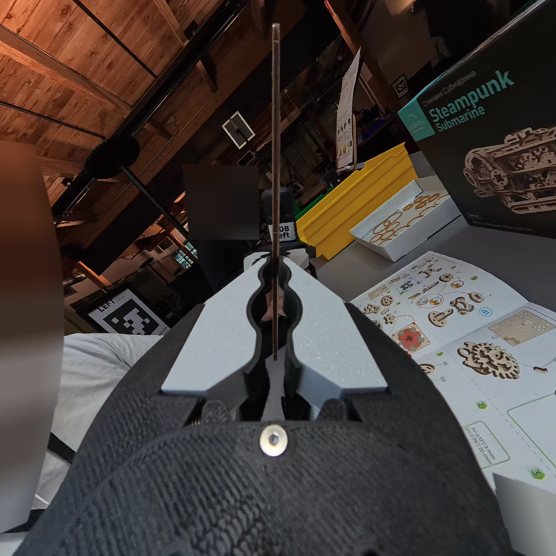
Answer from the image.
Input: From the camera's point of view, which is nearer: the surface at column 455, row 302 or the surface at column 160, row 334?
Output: the surface at column 455, row 302
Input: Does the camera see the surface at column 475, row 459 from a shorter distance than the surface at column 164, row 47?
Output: yes
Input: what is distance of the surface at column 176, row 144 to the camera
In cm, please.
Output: 468.5 cm
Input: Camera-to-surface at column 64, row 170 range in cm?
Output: 338.7 cm
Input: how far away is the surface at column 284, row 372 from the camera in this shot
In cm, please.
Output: 34.0 cm
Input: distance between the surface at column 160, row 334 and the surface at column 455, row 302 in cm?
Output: 99.4 cm
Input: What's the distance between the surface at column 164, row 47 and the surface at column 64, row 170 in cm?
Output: 222.5 cm
